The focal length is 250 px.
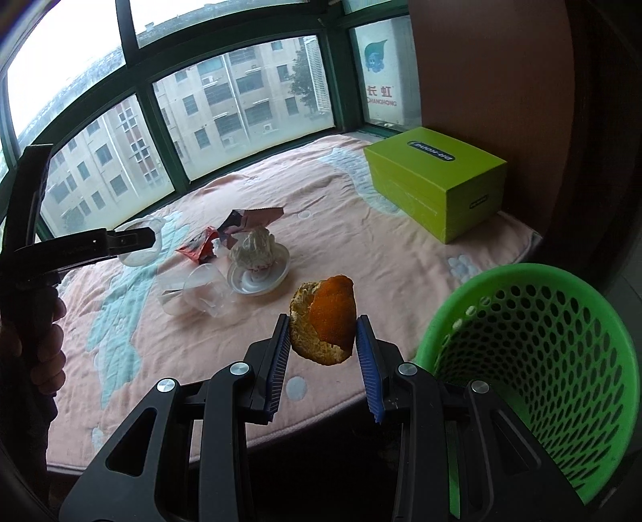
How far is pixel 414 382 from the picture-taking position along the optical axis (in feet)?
0.224

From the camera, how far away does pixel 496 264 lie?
26.4 cm

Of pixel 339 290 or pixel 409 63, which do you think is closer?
pixel 339 290

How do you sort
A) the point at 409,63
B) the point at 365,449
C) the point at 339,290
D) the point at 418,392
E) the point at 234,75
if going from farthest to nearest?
the point at 409,63
the point at 234,75
the point at 365,449
the point at 339,290
the point at 418,392

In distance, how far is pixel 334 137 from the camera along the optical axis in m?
0.750

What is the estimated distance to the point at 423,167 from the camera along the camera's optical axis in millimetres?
302

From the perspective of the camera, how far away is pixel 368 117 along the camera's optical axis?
78.9 cm

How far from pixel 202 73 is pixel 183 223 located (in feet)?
1.561

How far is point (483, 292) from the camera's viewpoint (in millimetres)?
216

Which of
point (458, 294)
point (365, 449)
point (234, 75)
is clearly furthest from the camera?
point (234, 75)

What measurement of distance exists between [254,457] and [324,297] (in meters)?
0.198

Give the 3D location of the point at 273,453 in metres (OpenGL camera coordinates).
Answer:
(-0.049, -0.191, -0.185)

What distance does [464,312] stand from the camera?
211 mm

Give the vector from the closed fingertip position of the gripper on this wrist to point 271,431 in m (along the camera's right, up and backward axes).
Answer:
(-0.048, -0.121, -0.056)

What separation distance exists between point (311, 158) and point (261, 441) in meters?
0.653

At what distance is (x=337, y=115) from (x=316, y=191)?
0.491 meters

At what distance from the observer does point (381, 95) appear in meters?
0.890

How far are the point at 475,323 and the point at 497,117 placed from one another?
0.304 m

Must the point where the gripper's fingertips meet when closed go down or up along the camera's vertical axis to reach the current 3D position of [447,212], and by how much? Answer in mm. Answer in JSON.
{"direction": "up", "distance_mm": 95}

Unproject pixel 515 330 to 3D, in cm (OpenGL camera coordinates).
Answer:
(25.8, -9.5, -24.6)

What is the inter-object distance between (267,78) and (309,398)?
2.794 ft

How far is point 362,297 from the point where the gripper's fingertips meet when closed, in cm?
15.7

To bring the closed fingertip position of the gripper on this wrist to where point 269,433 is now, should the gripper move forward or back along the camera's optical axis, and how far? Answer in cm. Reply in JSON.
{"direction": "forward", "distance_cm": 5.4}

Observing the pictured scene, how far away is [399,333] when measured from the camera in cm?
23.5

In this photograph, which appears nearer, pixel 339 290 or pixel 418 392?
pixel 418 392

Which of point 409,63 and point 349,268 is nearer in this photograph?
point 349,268

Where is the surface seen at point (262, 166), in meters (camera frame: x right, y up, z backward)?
(-0.179, 0.275, -0.681)
